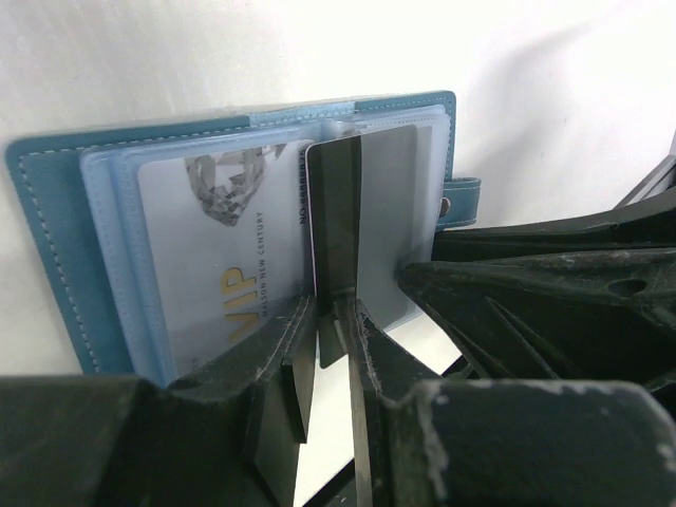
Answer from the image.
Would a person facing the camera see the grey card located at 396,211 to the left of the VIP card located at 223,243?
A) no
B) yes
B

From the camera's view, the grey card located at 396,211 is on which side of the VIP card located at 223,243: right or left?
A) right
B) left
A

